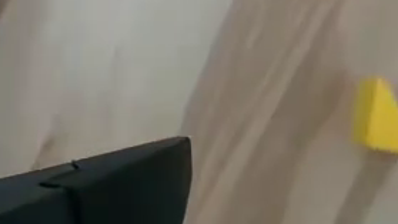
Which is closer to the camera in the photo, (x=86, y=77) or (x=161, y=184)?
(x=161, y=184)

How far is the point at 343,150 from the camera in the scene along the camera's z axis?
0.701ft

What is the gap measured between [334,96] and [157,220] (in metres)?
0.146

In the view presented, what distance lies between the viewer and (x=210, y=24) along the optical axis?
21.7 centimetres

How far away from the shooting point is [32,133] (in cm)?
22.4

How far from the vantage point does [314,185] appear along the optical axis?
215 mm

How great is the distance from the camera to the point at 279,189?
8.53 inches

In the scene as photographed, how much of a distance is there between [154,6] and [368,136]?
0.113 meters

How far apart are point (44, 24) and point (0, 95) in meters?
0.037

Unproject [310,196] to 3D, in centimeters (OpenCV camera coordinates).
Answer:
(5.3, 4.0, 21.6)

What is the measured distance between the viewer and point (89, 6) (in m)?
0.220

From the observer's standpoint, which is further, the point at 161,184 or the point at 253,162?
the point at 253,162

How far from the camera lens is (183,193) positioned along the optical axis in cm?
10.3

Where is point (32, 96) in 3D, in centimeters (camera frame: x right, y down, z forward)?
(-7.4, -0.8, 22.3)

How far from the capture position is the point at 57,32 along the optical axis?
0.222m

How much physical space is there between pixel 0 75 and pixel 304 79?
0.139 meters
